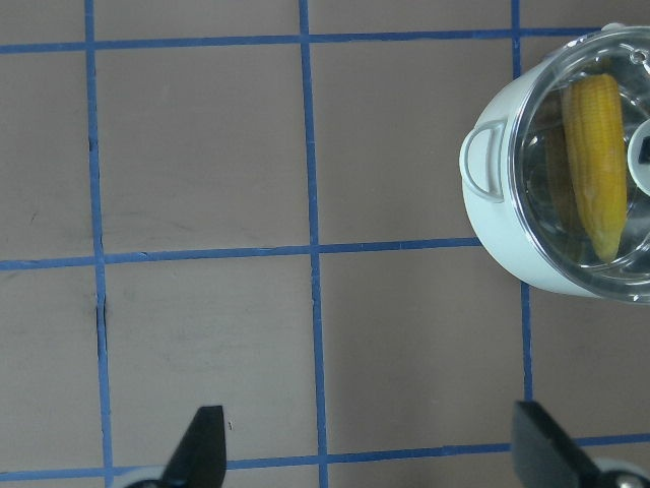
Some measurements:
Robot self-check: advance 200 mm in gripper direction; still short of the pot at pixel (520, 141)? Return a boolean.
True
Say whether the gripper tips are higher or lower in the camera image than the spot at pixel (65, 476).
Higher
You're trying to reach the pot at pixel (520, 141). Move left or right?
right
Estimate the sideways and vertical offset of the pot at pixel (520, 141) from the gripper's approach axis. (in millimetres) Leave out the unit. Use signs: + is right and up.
153, 120
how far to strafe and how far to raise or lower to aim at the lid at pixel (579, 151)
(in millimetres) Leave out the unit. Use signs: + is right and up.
236, 117
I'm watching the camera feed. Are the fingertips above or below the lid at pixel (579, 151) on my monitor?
Below
